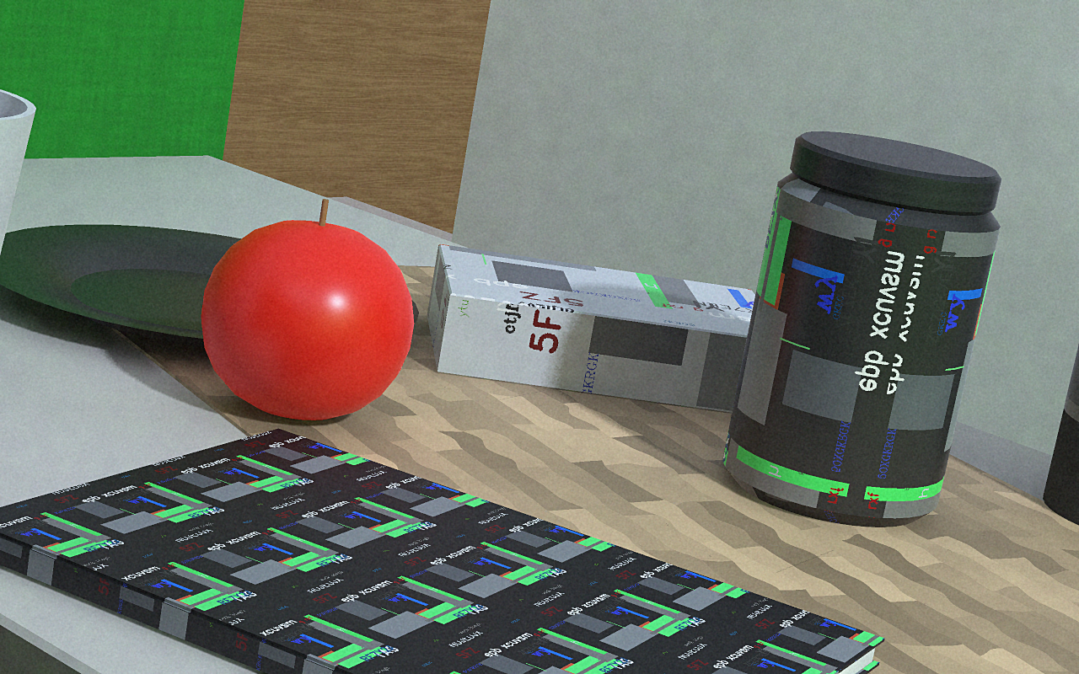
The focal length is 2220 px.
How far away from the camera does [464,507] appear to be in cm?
76.4

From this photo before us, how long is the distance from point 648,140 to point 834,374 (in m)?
0.655

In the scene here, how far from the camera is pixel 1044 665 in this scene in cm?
73.8

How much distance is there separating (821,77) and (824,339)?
575 mm

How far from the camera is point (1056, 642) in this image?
2.501ft

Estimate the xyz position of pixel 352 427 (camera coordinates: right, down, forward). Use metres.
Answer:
(-0.073, 0.035, 0.865)

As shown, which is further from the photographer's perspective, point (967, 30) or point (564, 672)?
point (967, 30)

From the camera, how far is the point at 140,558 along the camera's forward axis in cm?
66.7

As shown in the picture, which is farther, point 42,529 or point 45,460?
point 45,460

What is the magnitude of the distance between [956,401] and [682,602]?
0.641 feet

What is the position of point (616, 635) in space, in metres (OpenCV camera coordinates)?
(0.023, 0.090, 0.672)

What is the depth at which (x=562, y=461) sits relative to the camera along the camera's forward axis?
0.869 m

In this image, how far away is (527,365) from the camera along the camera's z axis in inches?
38.01

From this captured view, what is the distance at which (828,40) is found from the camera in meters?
1.375

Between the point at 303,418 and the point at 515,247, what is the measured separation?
712mm

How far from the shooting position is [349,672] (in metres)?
0.612

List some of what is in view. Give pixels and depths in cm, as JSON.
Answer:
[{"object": "box", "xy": [587, 328], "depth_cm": 96.4}]
